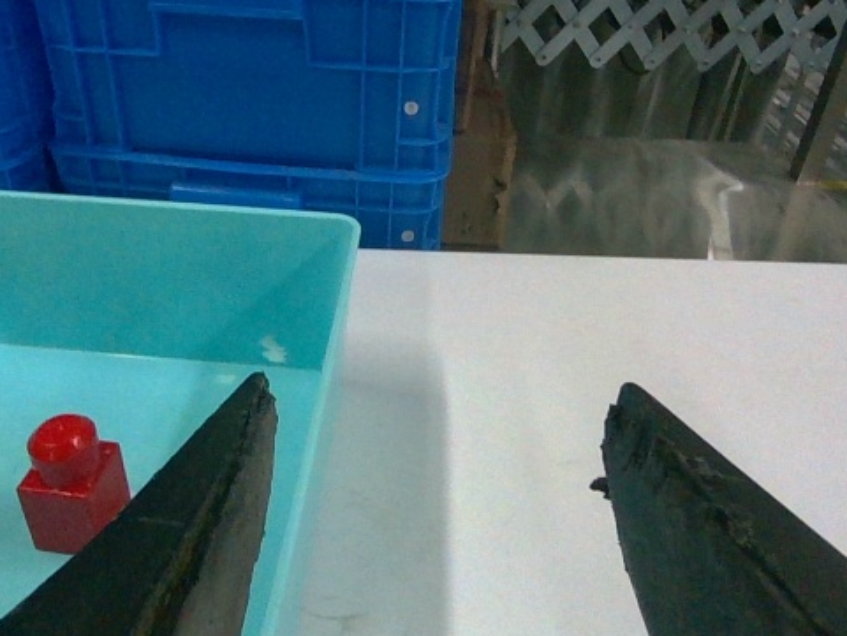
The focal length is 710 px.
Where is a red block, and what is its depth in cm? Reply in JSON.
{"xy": [74, 487], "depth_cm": 28.0}
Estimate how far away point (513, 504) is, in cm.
33.8
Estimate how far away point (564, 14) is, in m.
1.28
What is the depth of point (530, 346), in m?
0.45
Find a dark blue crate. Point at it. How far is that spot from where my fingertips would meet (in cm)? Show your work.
Where the fingertips would meet: at (436, 398), depth ~ 10.1 cm
Dark blue crate: at (395, 207), depth ~ 55.1 cm
Ahead = object depth - fingertip depth = 55.1 - 10.1 = 45.0 cm
Right of the fingertips ~ 0.8 cm
Down from the fingertips ~ -4.8 cm
Total distance = sqrt(ahead**2 + right**2 + down**2) = sqrt(45.0**2 + 0.8**2 + (-4.8)**2) = 45.3 cm
